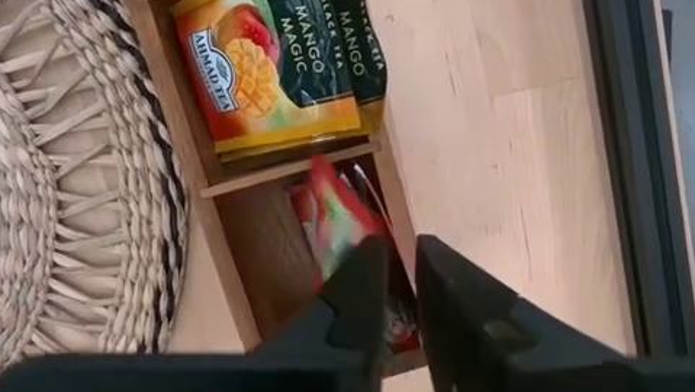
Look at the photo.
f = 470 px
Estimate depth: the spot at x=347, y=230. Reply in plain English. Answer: Maybe 7 inches.
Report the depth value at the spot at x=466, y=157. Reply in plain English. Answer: 9 inches from the camera.
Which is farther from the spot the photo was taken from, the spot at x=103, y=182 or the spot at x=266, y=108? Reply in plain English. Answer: The spot at x=103, y=182 is farther.
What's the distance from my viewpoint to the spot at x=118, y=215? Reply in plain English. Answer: 9 inches.
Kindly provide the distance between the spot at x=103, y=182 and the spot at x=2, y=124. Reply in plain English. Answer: 2 inches
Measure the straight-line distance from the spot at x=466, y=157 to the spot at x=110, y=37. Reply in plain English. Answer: Looks like 7 inches.
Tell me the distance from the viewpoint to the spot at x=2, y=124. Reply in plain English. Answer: Roughly 8 inches.
